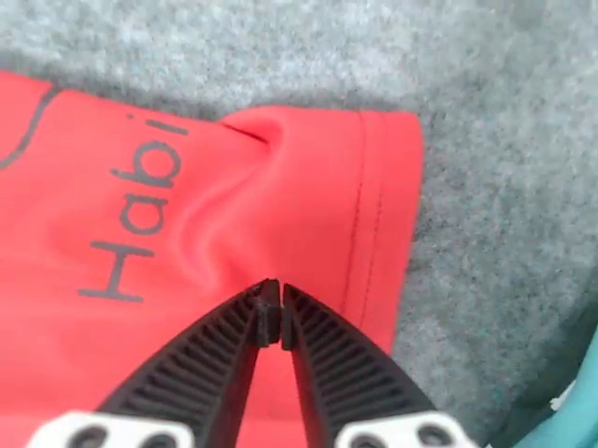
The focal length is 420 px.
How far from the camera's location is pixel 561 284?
0.480 feet

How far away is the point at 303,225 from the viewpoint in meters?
0.13

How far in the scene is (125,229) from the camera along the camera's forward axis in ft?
0.41

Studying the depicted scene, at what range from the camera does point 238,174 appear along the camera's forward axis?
126 millimetres

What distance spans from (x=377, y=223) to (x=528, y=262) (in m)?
0.06

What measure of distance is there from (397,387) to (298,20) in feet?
0.35

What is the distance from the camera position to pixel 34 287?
122 mm

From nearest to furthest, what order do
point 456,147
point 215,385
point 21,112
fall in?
point 215,385 → point 21,112 → point 456,147

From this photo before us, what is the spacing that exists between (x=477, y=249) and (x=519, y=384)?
0.05m

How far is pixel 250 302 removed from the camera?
0.12 metres

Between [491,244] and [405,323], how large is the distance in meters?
0.04

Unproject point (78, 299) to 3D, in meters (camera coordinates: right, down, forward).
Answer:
(-0.067, 0.022, 0.124)

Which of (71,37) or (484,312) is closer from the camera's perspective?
(71,37)

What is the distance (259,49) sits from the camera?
12.9 centimetres

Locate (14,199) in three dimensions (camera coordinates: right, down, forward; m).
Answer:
(-0.083, -0.007, 0.119)

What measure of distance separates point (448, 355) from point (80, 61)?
0.15 meters

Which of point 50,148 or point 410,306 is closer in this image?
point 50,148

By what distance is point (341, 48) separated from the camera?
0.13 meters

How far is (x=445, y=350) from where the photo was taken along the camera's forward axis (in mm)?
146

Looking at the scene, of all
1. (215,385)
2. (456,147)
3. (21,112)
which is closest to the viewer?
(215,385)

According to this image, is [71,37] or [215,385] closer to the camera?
[215,385]

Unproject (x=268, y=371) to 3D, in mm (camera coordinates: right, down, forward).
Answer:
(-13, 47, 135)
